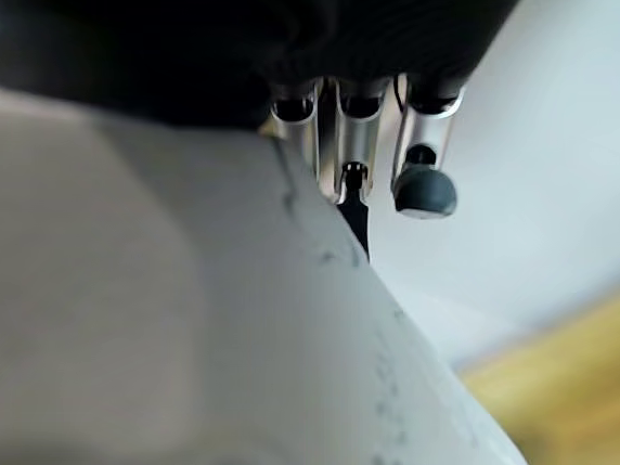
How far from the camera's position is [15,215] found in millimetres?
40

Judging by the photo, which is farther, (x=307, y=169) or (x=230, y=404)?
(x=307, y=169)

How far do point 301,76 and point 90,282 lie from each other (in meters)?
0.042

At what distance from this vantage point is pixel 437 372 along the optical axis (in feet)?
0.210

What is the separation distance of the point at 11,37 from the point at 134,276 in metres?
0.031

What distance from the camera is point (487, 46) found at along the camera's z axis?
2.24 inches

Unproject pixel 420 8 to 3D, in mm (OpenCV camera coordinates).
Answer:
(13, -27, 46)

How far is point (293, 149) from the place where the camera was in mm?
69

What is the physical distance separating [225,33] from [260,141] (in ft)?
0.069

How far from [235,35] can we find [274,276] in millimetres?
32

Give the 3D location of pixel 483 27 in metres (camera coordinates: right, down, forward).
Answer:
(0.024, -0.028, 0.052)

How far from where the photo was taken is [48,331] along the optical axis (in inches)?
1.51

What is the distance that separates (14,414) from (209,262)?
2.8cm

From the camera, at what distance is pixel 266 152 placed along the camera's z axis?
0.062 meters

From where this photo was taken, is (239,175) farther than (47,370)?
Yes

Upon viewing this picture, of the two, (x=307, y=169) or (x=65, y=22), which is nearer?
(x=65, y=22)

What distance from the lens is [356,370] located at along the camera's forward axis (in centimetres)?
5.1

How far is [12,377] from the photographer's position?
0.036m

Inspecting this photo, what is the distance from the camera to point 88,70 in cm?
4.3

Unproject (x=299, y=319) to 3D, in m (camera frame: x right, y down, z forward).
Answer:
(-0.001, 0.013, 0.051)

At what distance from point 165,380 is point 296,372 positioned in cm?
1.7
